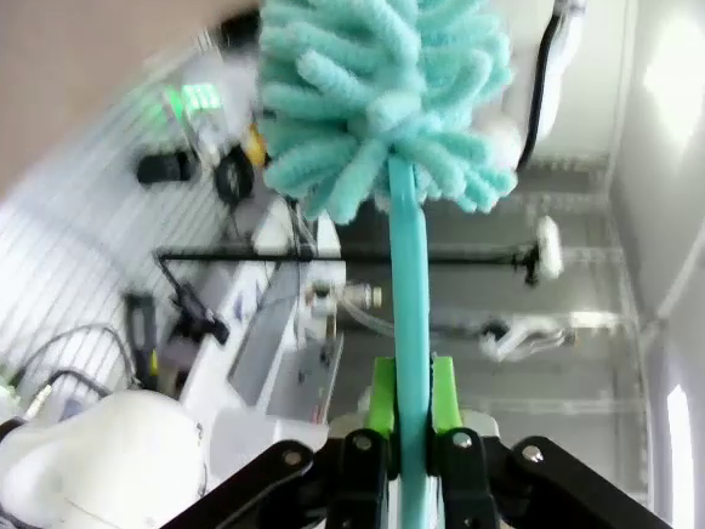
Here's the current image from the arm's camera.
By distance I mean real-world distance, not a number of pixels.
spatial distance the point at (92, 147) to the point at (623, 392)	287.5 centimeters
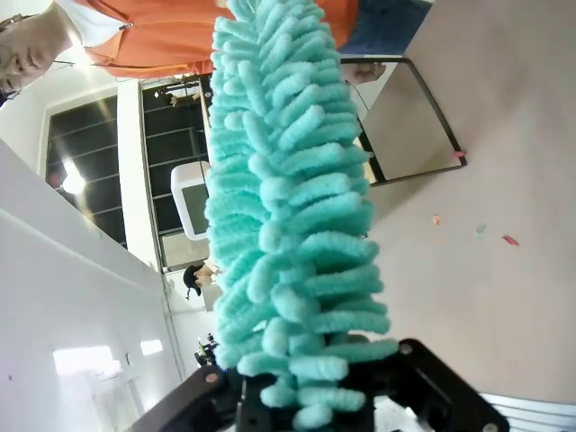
spatial distance the point at (402, 305) to the point at (469, 396)	65.8 centimeters
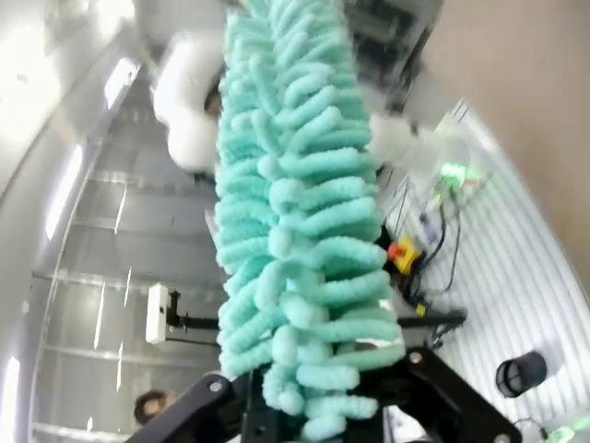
spatial distance the point at (524, 43) to the point at (76, 50)	322.2 centimeters
